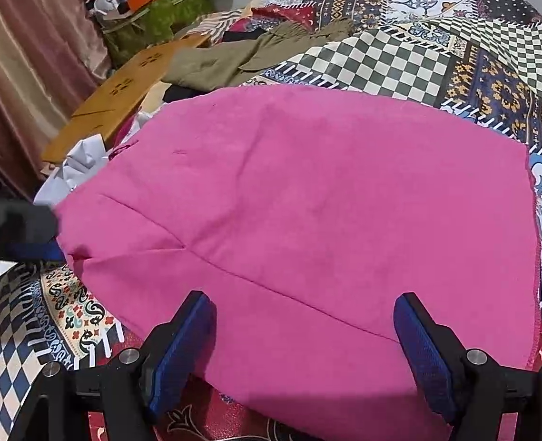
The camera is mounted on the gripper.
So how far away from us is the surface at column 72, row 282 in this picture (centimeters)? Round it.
Its depth is about 14 centimeters.
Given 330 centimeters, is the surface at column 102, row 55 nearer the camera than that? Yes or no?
Yes.
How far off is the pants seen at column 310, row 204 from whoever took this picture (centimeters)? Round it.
The camera is 15 centimeters from the pants seen at column 310, row 204.
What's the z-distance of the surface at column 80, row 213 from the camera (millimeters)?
Roughly 160 millimeters.
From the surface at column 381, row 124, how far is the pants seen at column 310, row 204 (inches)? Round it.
Around 4 inches, point to point.
